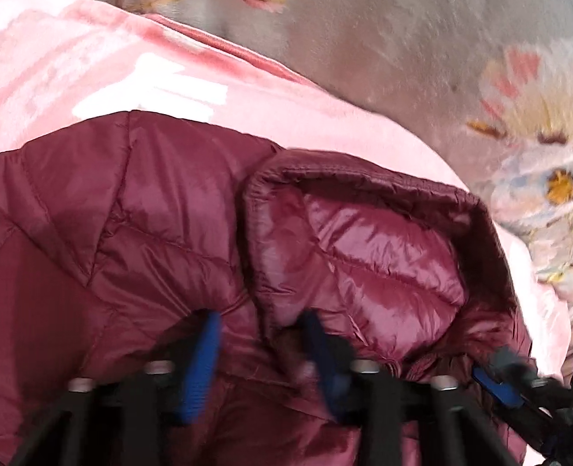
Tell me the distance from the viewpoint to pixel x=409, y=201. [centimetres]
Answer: Around 16.8 centimetres
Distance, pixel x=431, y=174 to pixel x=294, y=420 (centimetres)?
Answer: Around 26.8 centimetres
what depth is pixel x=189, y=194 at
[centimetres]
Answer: Around 12.0 centimetres
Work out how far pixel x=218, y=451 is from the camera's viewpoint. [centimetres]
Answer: Around 7.7 centimetres
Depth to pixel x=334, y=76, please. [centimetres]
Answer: Around 23.8 centimetres
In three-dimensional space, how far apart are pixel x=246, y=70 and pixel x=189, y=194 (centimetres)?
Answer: Around 17.8 centimetres
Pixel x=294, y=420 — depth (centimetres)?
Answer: Around 9.6 centimetres
